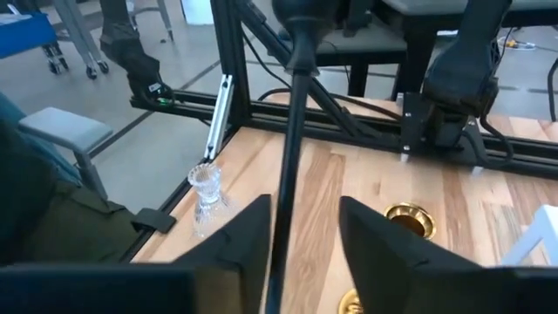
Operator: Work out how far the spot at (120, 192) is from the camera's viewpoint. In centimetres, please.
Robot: 163.7
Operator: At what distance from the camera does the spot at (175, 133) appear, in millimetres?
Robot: 2084
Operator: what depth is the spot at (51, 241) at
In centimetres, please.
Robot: 63.4
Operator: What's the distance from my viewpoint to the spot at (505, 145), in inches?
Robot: 17.3
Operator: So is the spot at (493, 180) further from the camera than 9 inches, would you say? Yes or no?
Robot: Yes
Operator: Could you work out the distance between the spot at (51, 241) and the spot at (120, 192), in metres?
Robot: 1.081
